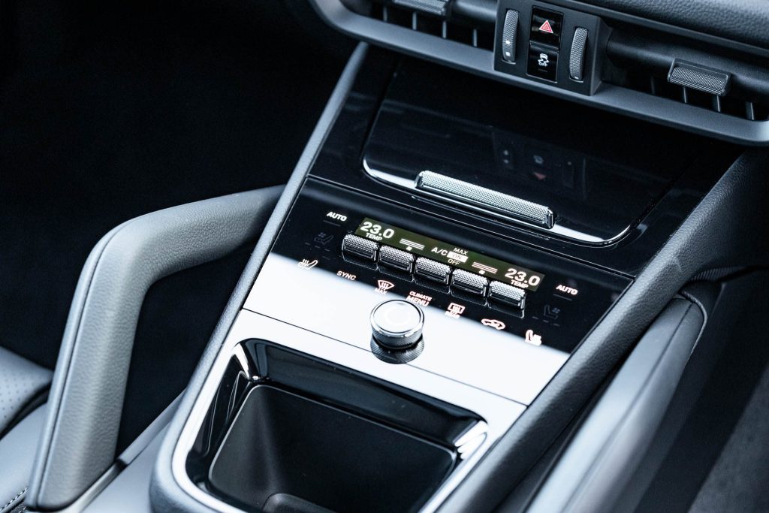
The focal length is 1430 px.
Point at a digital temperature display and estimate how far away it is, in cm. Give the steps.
Location: (449, 254)
Endpoints: (360, 225), (541, 282)
Size in pixels = √((541 - 360)² + (282 - 225)²) = 190 px
True size ≈ 11.6 cm
Distance from the camera = focal length × true size / size in pixels = 1430 × 11.6 / 190 = 87.3 cm
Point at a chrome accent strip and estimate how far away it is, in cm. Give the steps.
Location: (467, 205)
Endpoints: (363, 168), (621, 237)
Size in pixels = √((621 - 363)² + (237 - 168)²) = 267 px
True size ≈ 16.4 cm
Distance from the camera = focal length × true size / size in pixels = 1430 × 16.4 / 267 = 87.8 cm
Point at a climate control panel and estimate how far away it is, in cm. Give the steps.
Location: (421, 274)
Endpoints: (270, 255), (612, 301)
Size in pixels = √((612 - 270)² + (301 - 255)²) = 345 px
True size ≈ 20.9 cm
Distance from the camera = focal length × true size / size in pixels = 1430 × 20.9 / 345 = 86.6 cm
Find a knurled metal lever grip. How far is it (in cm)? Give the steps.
Location: (484, 198)
Endpoints: (417, 177), (553, 220)
Size in pixels = √((553 - 417)² + (220 - 177)²) = 143 px
True size ≈ 9.0 cm
Distance from the camera = focal length × true size / size in pixels = 1430 × 9.0 / 143 = 90.0 cm
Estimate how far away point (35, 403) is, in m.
0.927
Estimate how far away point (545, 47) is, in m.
0.880
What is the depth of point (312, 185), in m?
0.921
